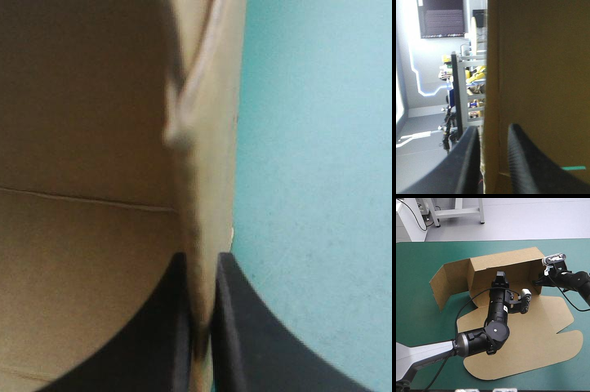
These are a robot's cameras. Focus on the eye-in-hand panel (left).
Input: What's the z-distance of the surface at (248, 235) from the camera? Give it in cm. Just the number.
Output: 23.6
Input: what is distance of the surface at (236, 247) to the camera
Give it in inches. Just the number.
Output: 9.2
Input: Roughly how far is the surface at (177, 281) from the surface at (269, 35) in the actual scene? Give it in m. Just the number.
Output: 0.254
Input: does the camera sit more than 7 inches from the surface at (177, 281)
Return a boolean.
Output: False
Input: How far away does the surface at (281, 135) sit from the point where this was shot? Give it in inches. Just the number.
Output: 10.3
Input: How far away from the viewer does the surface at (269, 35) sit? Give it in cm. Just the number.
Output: 30.1
